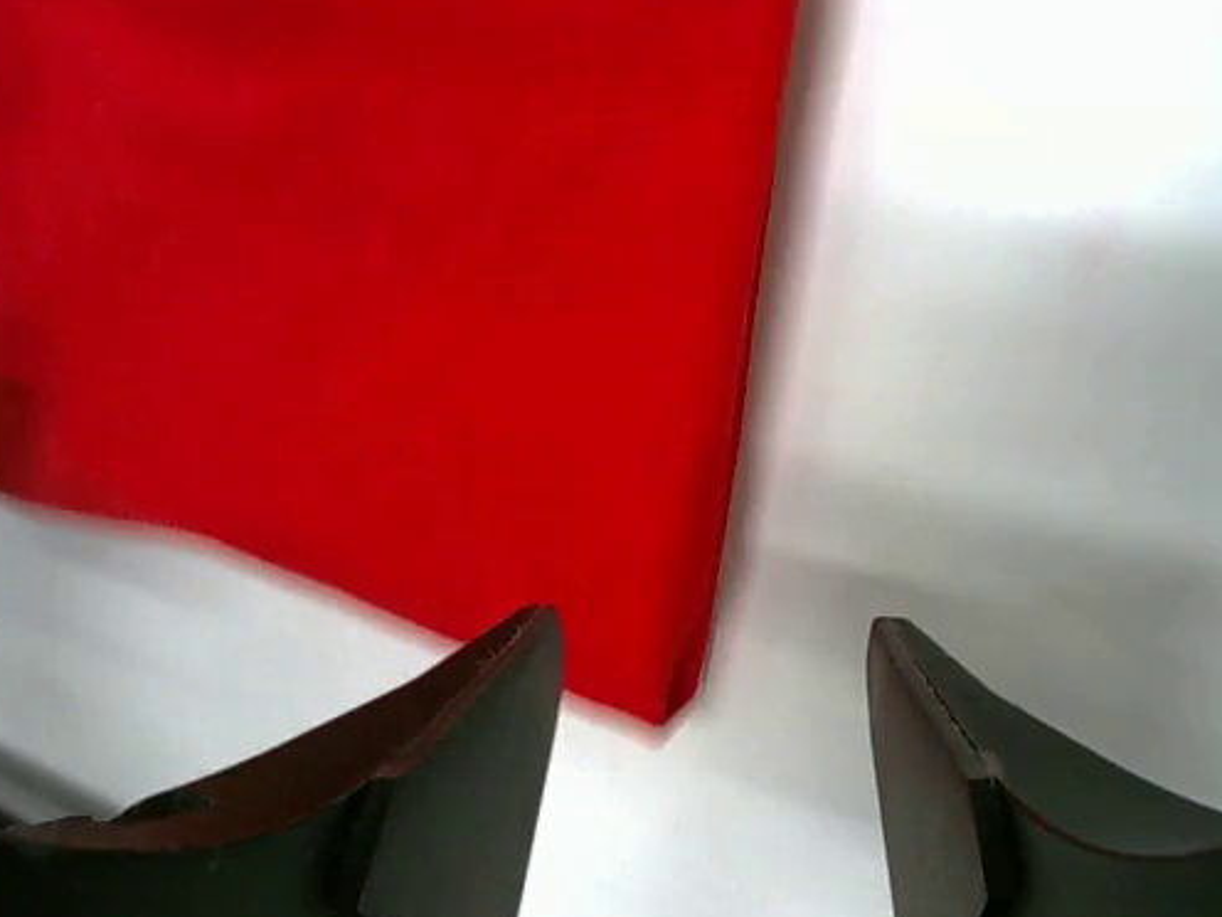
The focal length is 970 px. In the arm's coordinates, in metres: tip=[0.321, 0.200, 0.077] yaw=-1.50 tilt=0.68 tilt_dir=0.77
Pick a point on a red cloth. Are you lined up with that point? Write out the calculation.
Red cloth: pixel (365, 225)
Spot straight below the gripper: (861, 514)
Gap right in the picture ≈ -0.128 m
Gap up in the picture ≈ 0.054 m
Picture right, in the arm's axes = (cos(yaw), sin(yaw)) = (cos(-1.50), sin(-1.50)) = (0.071, -0.997)
Picture up, in the arm's axes = (-sin(yaw), cos(yaw)) = (0.997, 0.071)
Move = gap right × picture right + gap up × picture up = -0.128 × (0.071, -0.997) + 0.054 × (0.997, 0.071) = (0.045, 0.131) m
Goal = tip + move = (0.321, 0.200) + (0.045, 0.131) = (0.366, 0.331) m
Distance to move = √(0.045² + 0.131²) = 0.139 m
Lined up (within 0.02 m)? 0.139 ≥ 0.02, so no
